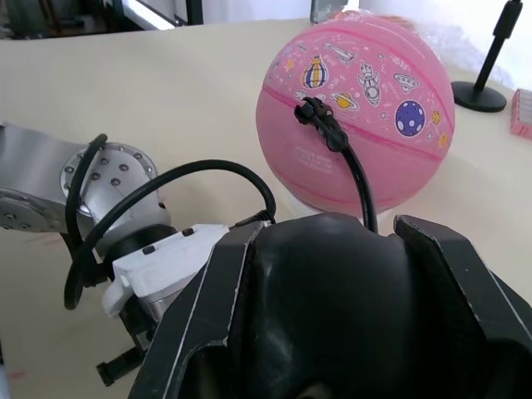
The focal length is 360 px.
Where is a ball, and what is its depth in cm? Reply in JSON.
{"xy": [383, 82], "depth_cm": 24.9}
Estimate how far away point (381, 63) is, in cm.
25.2
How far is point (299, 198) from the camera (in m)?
0.31
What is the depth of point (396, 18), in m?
0.71
